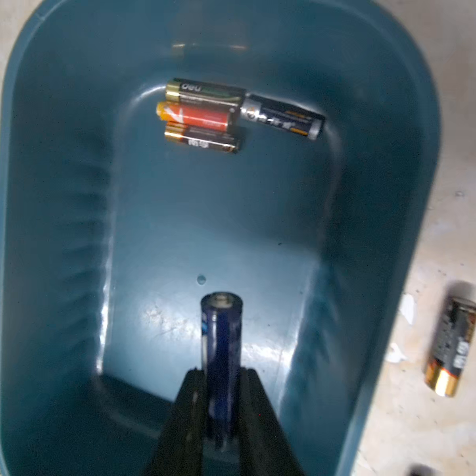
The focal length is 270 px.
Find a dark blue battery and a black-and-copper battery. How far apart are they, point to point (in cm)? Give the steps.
Dark blue battery: at (221, 304), depth ~ 7.8 cm
Black-and-copper battery: at (459, 318), depth ~ 13.7 cm
Offset across the image ~ 12.7 cm
Depth offset = 13.7 - 7.8 = 5.9 cm
Total distance = sqrt(offset across the image**2 + depth offset**2) = sqrt(12.7**2 + 5.9**2) = 14.0 cm
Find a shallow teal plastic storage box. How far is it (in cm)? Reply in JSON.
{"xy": [129, 214], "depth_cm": 17.1}
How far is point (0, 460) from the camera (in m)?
0.13
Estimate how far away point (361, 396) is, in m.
0.10
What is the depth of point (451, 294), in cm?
14.8
